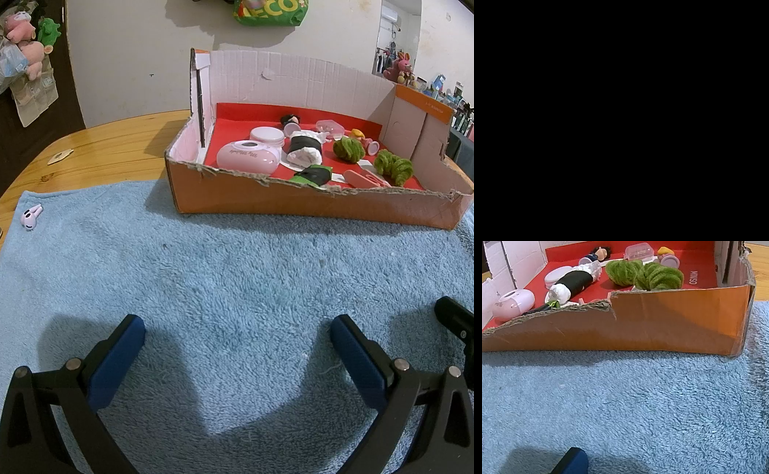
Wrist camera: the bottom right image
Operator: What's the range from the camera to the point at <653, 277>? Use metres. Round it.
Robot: Its depth is about 0.18 metres.
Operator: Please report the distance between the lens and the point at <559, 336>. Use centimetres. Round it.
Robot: Maybe 15 centimetres.
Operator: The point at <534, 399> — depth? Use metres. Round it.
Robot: 0.15 metres or so.
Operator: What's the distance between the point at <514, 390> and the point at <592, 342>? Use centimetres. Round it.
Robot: About 7 centimetres apart.
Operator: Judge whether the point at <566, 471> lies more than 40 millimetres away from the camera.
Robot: Yes
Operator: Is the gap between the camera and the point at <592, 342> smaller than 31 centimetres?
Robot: Yes
